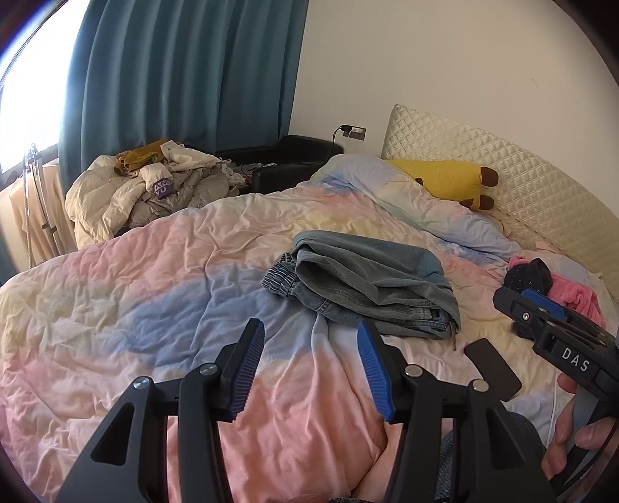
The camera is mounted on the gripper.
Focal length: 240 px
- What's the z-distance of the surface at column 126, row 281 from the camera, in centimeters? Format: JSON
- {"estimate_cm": 37.9}
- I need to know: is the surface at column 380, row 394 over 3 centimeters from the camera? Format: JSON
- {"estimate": true}
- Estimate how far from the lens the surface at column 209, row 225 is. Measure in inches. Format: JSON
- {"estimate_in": 22.0}
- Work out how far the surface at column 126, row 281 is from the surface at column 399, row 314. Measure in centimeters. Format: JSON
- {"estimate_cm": 53.1}
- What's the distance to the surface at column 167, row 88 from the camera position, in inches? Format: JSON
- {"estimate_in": 36.4}
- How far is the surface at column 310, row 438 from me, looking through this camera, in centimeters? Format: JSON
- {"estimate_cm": 22.1}
